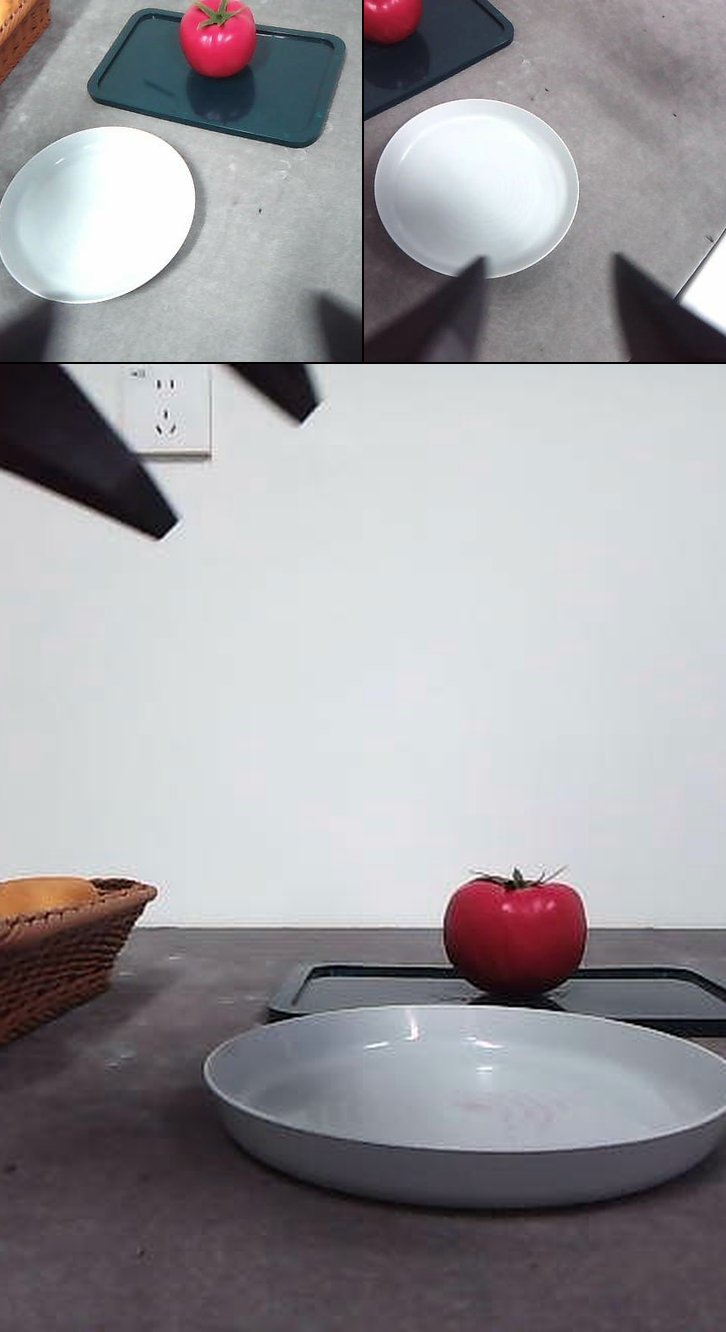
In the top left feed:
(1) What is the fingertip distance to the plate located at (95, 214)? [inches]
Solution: 10.6
